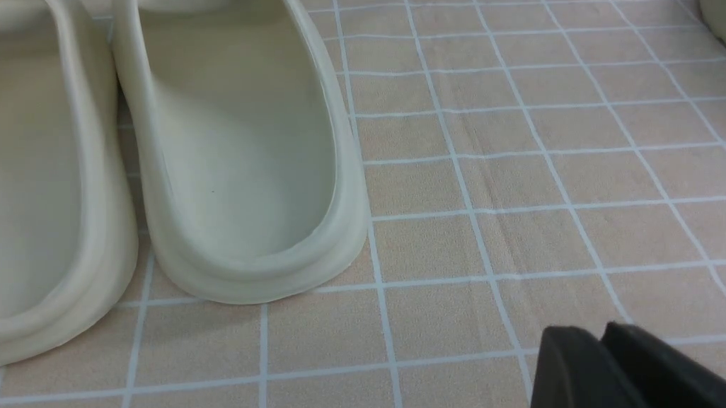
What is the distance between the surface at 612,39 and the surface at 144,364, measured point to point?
~0.343m
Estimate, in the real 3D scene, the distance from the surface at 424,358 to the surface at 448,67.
Around 0.206m, point to point.
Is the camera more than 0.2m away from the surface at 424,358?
Yep.
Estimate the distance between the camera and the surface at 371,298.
0.263m, roughly.
